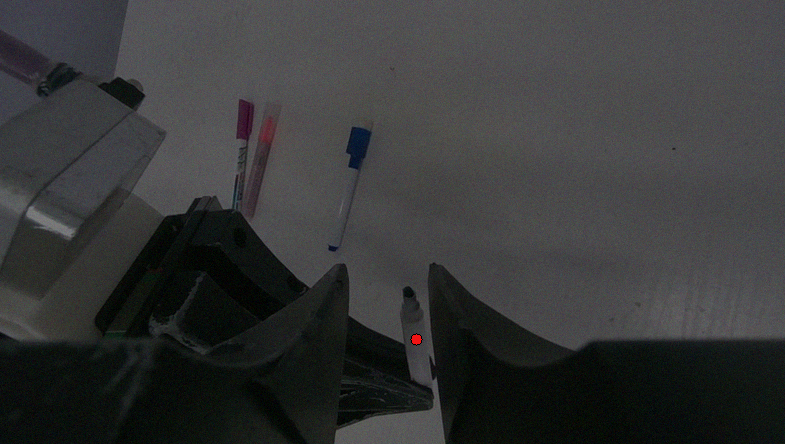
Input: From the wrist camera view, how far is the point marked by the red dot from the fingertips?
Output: 31mm
